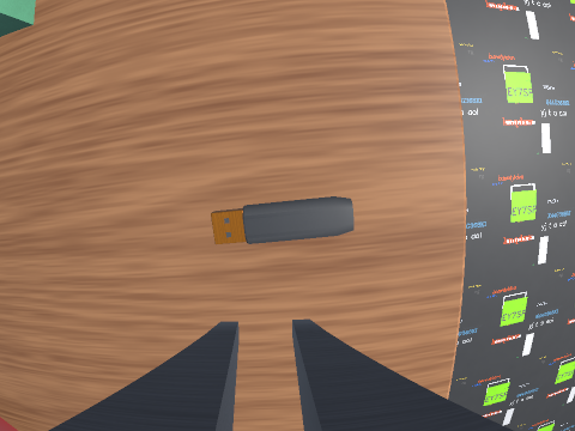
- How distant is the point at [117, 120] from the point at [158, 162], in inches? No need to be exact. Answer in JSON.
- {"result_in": 1}
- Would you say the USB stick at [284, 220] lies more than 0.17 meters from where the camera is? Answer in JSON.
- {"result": false}
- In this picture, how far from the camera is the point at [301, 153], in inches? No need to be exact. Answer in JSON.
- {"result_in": 5}
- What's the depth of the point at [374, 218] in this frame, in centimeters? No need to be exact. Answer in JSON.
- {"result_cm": 14}
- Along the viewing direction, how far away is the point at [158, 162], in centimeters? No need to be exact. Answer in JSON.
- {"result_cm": 13}
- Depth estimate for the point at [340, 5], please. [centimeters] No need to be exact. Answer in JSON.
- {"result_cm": 12}
